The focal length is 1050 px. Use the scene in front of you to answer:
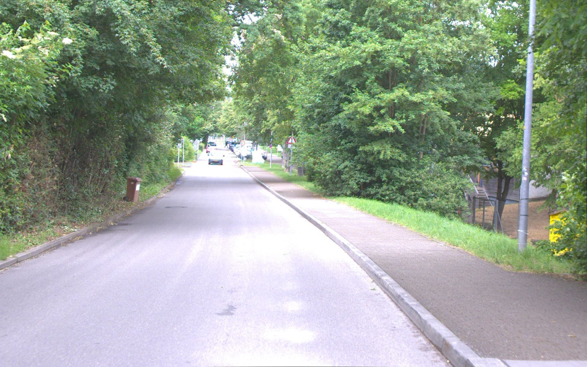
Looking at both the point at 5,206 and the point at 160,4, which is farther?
the point at 160,4

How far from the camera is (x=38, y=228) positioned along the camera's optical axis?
21.6 m

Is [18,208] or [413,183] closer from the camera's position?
[18,208]

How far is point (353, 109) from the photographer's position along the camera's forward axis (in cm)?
4324

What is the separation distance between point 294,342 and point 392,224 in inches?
707

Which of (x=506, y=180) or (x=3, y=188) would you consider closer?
(x=3, y=188)

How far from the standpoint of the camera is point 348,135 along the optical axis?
45.1m

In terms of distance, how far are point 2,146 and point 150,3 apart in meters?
7.30

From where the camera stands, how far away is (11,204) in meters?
19.2

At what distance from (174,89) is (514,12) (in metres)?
30.5

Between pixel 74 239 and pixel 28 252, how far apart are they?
425 cm

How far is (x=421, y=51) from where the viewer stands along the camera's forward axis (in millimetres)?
42120

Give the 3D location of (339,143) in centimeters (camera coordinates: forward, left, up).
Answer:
(4555, -210, 157)

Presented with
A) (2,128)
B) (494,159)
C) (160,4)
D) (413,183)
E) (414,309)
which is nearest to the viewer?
(414,309)

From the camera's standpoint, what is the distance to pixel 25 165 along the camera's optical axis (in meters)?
19.8

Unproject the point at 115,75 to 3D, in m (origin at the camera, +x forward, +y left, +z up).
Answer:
(25.69, 4.31, 2.55)

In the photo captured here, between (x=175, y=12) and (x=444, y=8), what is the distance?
76.4ft

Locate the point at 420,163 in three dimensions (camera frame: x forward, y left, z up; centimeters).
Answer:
(4419, -545, 70)

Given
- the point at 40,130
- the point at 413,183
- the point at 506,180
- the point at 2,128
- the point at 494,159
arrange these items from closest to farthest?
1. the point at 2,128
2. the point at 40,130
3. the point at 413,183
4. the point at 494,159
5. the point at 506,180

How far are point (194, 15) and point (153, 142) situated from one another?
15.4m

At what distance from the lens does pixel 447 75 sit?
4593cm

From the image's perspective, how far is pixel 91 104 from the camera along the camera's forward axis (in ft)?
78.8

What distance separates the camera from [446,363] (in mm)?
8583
